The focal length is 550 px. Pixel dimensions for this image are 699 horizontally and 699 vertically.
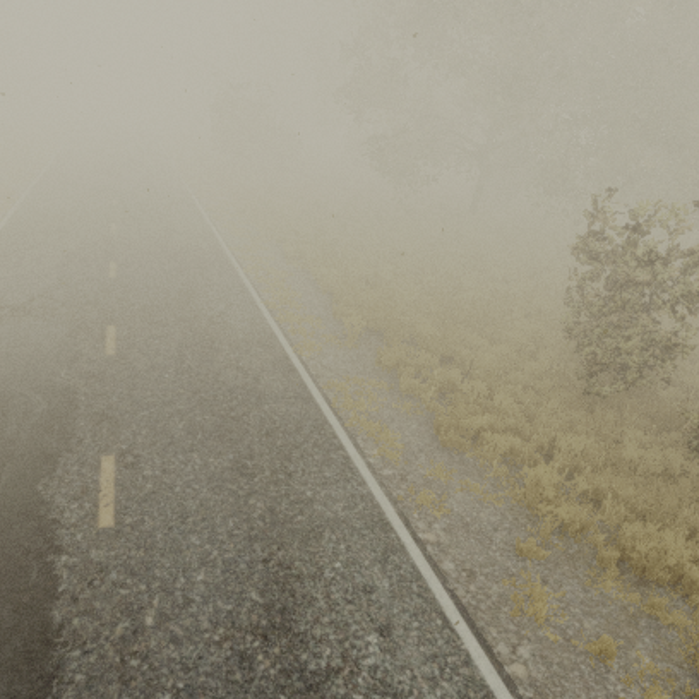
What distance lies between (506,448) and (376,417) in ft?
7.90

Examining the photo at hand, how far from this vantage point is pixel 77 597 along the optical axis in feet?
17.9

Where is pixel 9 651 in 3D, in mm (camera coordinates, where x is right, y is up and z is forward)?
(-3168, -2820, 4846)

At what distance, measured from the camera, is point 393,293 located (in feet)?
52.6

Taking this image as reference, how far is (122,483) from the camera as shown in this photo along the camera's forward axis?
23.5ft

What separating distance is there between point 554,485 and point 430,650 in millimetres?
3847

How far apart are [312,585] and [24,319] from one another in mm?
9352

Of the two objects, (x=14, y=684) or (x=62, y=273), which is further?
(x=62, y=273)

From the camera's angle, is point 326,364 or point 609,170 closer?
point 326,364

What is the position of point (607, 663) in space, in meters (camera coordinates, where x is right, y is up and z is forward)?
(2.79, -3.41, 5.77)

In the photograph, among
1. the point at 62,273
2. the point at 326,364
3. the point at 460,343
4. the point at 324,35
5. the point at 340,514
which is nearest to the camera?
the point at 340,514

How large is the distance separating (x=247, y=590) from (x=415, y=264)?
1501 centimetres

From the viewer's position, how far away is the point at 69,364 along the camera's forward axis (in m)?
10.1

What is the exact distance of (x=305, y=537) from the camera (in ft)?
22.1

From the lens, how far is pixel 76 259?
16.0 metres

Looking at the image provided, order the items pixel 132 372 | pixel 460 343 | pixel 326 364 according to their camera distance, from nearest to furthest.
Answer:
pixel 132 372 < pixel 326 364 < pixel 460 343

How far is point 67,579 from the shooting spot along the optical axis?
5653 mm

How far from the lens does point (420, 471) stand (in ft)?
28.5

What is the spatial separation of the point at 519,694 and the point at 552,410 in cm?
651

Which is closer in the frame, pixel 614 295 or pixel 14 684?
pixel 14 684

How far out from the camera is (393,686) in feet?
16.5
